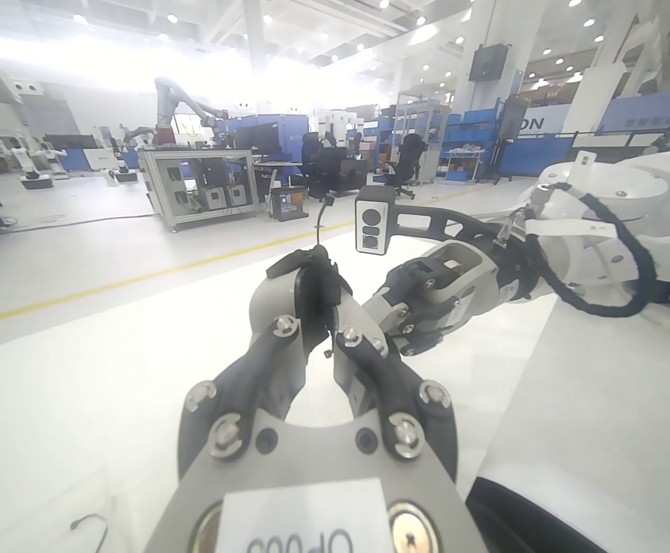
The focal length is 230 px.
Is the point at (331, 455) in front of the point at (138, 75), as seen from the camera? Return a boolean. True
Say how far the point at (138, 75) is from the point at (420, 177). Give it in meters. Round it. 6.6
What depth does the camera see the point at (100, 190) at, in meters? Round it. 5.0
